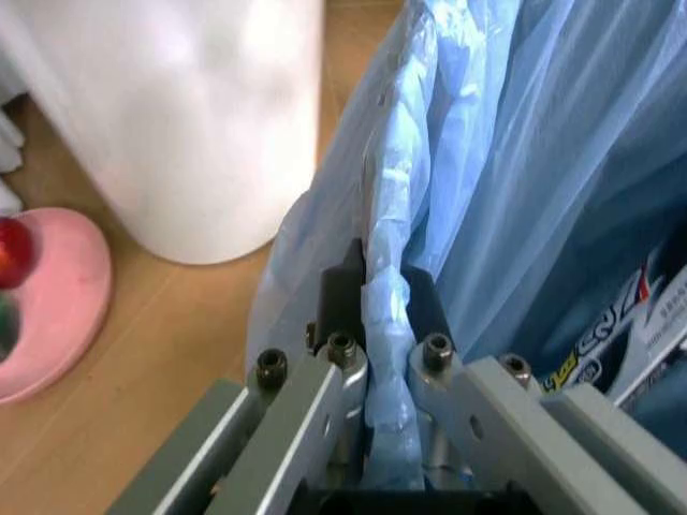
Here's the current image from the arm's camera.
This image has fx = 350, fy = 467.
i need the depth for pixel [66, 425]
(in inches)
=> 16.6 in
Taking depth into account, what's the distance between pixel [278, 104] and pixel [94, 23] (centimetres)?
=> 16.5 cm
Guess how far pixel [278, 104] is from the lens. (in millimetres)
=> 376 mm
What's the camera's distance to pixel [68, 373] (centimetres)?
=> 44.1 cm
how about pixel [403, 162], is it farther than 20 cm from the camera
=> No
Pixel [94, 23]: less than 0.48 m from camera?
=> Yes
